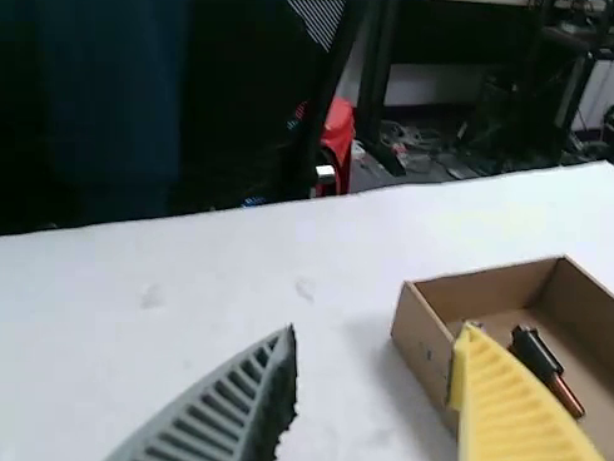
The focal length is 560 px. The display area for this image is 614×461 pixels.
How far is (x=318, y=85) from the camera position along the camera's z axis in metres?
0.703

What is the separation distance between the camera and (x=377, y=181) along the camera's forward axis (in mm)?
1967

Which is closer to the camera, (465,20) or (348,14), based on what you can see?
(348,14)

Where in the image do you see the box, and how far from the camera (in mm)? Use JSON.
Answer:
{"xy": [424, 327], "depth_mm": 358}

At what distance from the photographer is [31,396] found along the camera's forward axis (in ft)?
1.103

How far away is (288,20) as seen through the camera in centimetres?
58.2

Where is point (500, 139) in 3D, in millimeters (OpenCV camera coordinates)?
(780, -366, 2239)

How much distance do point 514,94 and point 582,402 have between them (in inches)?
77.71

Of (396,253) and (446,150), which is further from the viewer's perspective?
(446,150)

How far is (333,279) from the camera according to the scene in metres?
0.446

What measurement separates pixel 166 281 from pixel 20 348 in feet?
0.337

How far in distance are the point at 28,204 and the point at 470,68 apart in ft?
7.135

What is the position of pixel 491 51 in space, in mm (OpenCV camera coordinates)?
(753, -728, 2268)

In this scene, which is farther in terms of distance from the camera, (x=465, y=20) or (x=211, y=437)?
(x=465, y=20)

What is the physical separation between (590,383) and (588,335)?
40 mm

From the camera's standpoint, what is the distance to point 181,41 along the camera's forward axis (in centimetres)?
48.2

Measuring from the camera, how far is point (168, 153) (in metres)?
0.502

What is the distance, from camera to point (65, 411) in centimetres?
33.0
